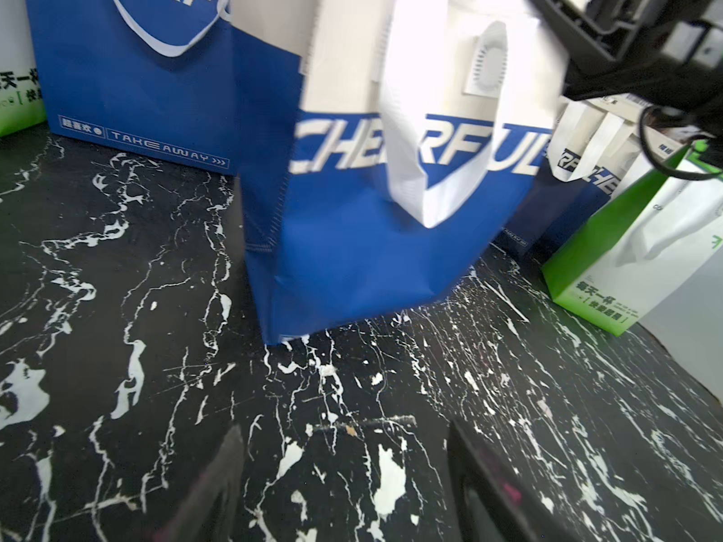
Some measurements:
(1) The spot at <616, 523> — depth, in centimetres? Answer in JSON.
Solution: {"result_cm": 27.9}
(2) How much distance separates the camera from the spot at <605, 258>, in centimetres? Answer in JSON.
Solution: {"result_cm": 47.1}
(3) Of the two, the spot at <418, 358> and the spot at <673, 182>, which is closest to the camera? Answer in JSON.
Solution: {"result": "spot at <418, 358>"}
(4) What's the straight distance from the spot at <616, 523> over to the spot at <605, 258>, in centimetres? Answer in JSON.
Solution: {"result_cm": 32.8}
